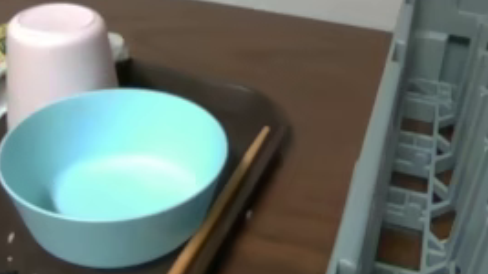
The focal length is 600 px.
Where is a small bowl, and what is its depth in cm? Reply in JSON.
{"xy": [112, 159], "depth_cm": 37.2}
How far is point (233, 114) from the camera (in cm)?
44.2
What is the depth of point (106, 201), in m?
0.35
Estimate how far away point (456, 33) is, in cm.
47.6
